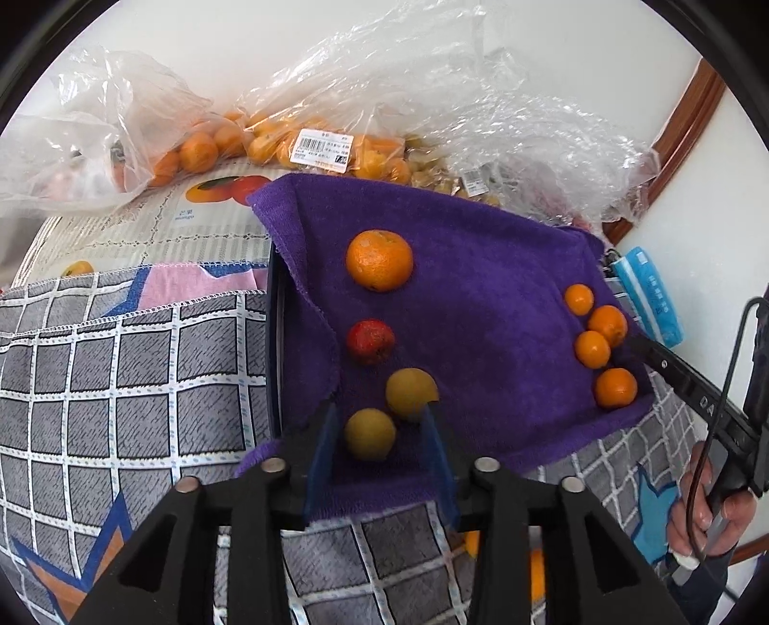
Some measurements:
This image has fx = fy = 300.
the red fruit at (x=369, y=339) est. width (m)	0.025
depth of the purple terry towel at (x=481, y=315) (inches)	8.2
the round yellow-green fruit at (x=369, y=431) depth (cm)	12.4
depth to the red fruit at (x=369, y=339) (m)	0.149
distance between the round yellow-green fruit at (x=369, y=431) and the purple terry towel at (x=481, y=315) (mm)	128
